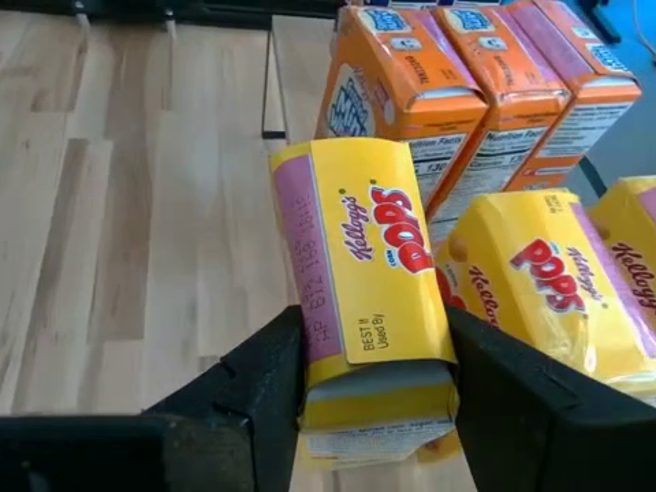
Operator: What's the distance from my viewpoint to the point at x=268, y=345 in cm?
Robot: 8.1 cm
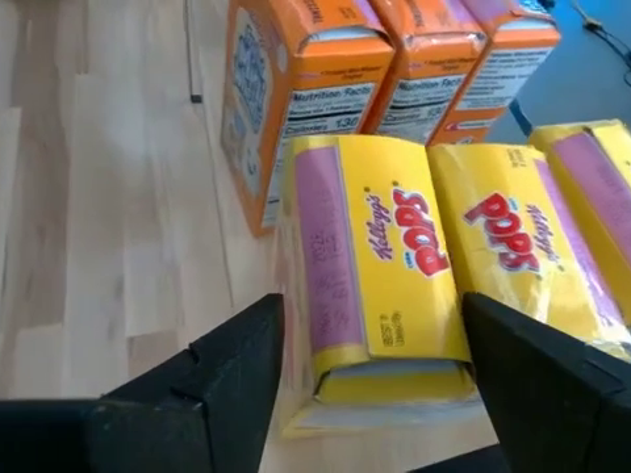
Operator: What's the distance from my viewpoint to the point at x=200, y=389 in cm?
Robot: 6.1 cm
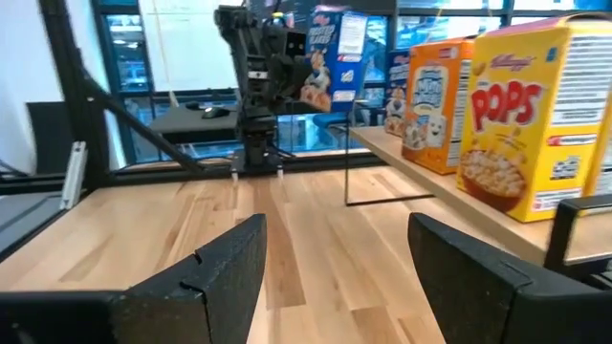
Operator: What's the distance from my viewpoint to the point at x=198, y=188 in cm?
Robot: 68.3 cm
